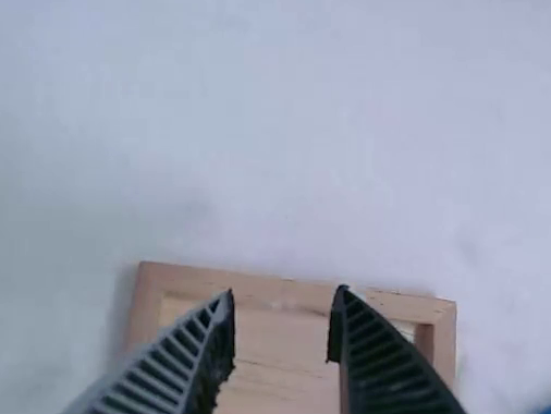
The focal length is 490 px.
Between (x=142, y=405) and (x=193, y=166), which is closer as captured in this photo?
(x=142, y=405)

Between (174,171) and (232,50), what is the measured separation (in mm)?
59

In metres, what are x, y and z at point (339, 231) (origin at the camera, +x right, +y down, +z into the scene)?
(0.025, 0.010, 0.197)

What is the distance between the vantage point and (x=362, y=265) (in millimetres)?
195

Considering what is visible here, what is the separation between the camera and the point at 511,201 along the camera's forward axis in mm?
218

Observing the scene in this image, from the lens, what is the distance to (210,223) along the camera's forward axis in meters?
0.19

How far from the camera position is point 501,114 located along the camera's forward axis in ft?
0.75

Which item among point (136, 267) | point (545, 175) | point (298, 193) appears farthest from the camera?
point (545, 175)

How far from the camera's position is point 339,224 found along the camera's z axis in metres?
0.20

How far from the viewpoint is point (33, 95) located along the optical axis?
0.18 meters

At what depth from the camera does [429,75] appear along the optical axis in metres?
0.23

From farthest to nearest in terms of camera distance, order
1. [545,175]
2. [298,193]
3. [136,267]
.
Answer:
[545,175] → [298,193] → [136,267]

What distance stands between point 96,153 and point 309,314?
0.10m

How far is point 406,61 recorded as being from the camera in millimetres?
225

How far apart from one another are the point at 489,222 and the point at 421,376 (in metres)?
0.14

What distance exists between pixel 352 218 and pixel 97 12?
13.1cm

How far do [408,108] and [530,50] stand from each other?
0.244ft

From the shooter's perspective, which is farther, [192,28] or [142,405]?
[192,28]

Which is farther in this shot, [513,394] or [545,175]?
[545,175]

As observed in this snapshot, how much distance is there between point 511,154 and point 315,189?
0.307 feet

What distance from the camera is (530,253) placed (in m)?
0.21

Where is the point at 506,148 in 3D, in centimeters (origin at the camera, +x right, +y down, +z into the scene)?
(10.3, -2.6, 22.4)

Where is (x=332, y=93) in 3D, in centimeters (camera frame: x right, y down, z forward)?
(2.4, -4.8, 21.2)
